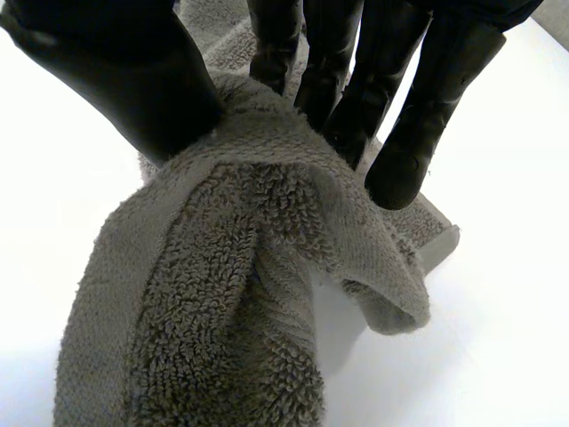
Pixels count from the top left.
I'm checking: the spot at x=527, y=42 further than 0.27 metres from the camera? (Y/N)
Y.

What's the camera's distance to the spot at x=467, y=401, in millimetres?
207 millimetres.

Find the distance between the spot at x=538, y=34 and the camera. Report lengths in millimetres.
547 millimetres.

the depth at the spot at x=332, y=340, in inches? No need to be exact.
8 inches.

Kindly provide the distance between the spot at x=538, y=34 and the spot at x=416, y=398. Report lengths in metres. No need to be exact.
0.61 metres.

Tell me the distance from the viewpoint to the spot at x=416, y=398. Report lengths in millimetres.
199 millimetres.

